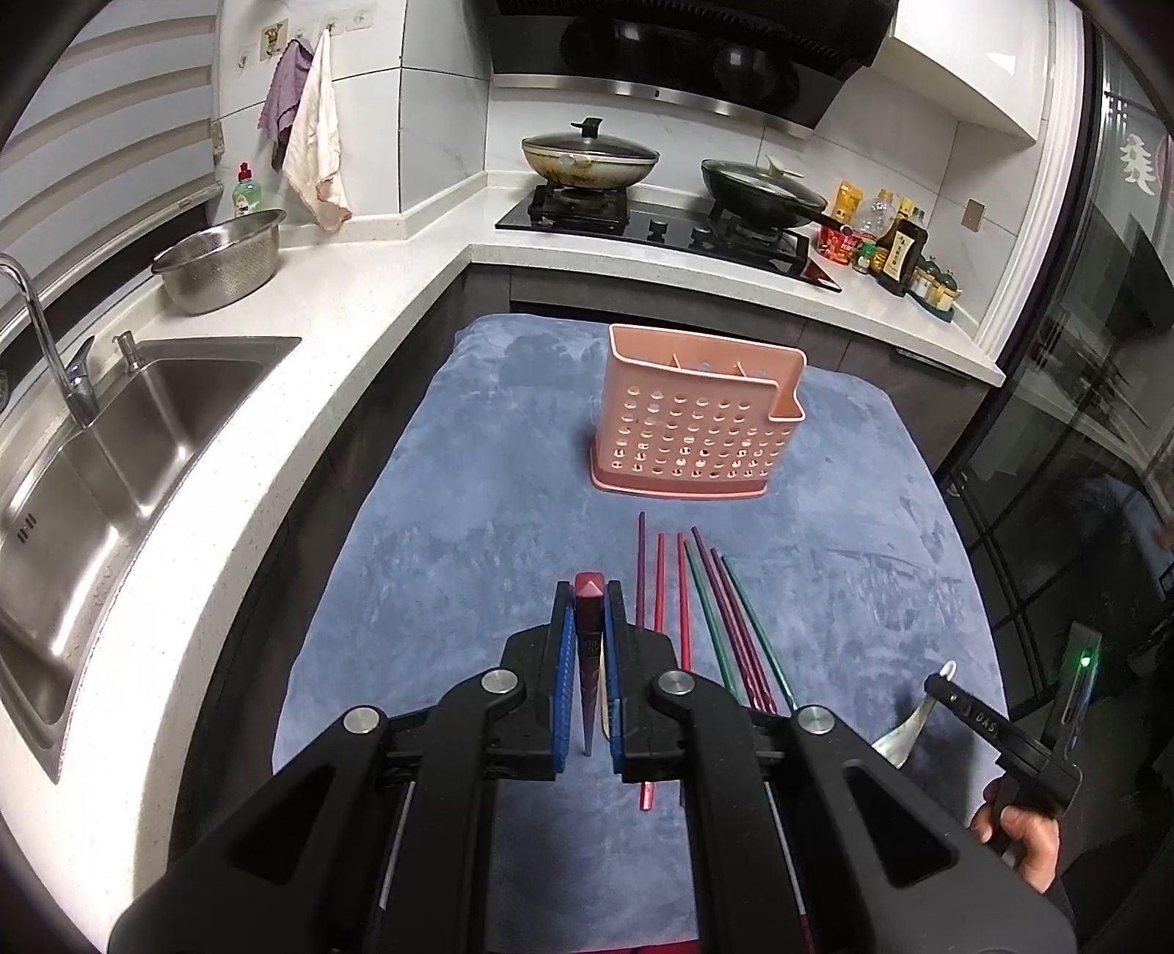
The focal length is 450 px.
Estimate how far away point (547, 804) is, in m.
0.24
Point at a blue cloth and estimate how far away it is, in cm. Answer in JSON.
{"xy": [483, 511], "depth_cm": 40.8}
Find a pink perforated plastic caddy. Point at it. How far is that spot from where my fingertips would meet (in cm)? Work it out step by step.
Where the fingertips would meet: at (587, 594), depth ~ 13.1 cm
Pink perforated plastic caddy: at (698, 415), depth ~ 37.1 cm
Forward = object depth - fingertip depth = 37.1 - 13.1 = 24.0 cm
Right of the fingertips ~ 9.4 cm
Down from the fingertips ~ -8.6 cm
Straight-line distance = sqrt(forward**2 + right**2 + down**2) = sqrt(24.0**2 + 9.4**2 + (-8.6)**2) = 27.2 cm
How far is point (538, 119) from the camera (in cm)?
99.2
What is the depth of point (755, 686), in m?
0.32
